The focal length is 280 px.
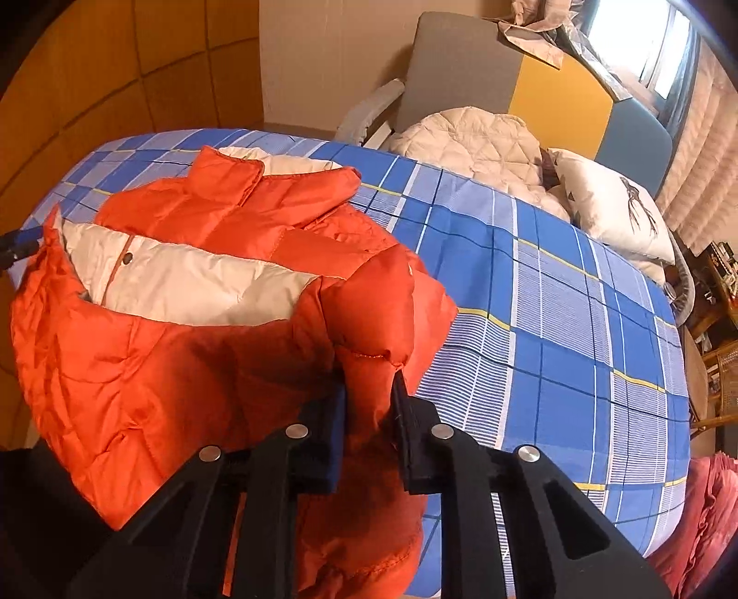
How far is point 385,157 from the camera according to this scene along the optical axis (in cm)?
43.3

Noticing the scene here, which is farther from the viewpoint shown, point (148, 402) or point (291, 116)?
point (291, 116)

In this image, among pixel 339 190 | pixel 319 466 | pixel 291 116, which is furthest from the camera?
pixel 291 116

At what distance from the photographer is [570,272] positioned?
13.81 inches

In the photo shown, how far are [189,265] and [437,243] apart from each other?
0.28 m

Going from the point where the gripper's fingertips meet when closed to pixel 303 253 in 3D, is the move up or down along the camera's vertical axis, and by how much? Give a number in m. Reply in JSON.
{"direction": "up", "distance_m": 0.081}

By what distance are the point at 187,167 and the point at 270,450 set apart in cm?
52.8

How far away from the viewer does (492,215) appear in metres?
0.39

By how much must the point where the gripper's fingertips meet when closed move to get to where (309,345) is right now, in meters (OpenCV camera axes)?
(-0.029, -0.019, 0.002)

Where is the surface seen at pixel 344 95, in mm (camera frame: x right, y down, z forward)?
(-126, -1122, 1193)

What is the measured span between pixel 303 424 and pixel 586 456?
316 millimetres

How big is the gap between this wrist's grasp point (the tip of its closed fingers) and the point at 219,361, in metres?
0.09

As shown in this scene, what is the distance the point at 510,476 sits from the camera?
6.0 centimetres

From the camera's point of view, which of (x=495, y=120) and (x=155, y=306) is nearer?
(x=155, y=306)

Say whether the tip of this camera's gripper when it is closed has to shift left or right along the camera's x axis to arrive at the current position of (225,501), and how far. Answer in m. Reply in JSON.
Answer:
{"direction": "left", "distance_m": 0.038}

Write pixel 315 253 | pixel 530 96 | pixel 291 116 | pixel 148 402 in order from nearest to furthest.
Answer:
pixel 148 402 → pixel 315 253 → pixel 530 96 → pixel 291 116

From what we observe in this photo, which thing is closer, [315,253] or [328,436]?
[328,436]

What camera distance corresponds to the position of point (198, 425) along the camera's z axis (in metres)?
0.14

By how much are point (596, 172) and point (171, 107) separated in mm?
1627

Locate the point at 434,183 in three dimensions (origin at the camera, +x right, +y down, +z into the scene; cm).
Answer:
(10.3, -19.6, 40.7)

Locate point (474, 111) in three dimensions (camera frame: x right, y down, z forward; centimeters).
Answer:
(31.7, -58.7, 65.9)

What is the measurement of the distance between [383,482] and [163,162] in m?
0.64

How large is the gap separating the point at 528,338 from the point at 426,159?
1.706 ft

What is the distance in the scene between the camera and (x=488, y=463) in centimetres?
6.4

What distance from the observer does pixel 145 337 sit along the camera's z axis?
6.07 inches

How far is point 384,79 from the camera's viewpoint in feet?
3.45

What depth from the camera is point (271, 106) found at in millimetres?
1358
